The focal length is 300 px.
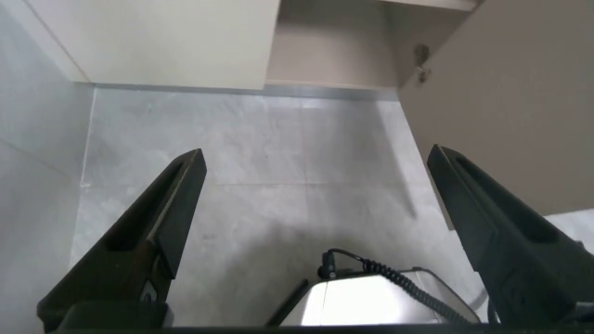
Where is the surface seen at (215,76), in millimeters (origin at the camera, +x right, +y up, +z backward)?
(-183, 221, -687)

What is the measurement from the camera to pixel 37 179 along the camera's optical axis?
0.56 metres

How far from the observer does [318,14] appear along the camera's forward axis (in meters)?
0.83

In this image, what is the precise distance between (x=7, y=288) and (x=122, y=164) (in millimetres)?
331

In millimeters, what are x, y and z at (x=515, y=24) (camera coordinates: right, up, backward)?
(374, 252, -501)

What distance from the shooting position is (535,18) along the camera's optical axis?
475 mm

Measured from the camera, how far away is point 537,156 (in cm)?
48.2

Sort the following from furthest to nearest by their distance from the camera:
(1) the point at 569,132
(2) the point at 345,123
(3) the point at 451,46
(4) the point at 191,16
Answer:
(2) the point at 345,123 → (3) the point at 451,46 → (4) the point at 191,16 → (1) the point at 569,132

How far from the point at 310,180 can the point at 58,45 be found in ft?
2.01

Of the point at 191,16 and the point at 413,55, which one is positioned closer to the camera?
the point at 191,16

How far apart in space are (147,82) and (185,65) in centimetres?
11.0

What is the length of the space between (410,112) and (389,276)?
44.1cm

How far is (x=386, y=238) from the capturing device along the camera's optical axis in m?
0.81

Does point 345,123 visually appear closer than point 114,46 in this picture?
No

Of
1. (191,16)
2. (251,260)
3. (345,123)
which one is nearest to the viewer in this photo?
(191,16)

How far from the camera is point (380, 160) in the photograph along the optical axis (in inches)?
34.84

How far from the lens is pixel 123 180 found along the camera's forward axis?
28.82 inches

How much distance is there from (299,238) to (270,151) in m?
0.25

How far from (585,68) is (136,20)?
2.296ft

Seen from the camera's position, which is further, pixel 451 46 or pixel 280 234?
pixel 280 234

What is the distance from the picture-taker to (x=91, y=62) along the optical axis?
603mm

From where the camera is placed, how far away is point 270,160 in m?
0.82

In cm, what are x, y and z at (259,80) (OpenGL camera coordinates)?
(-8.6, 22.0, -71.4)
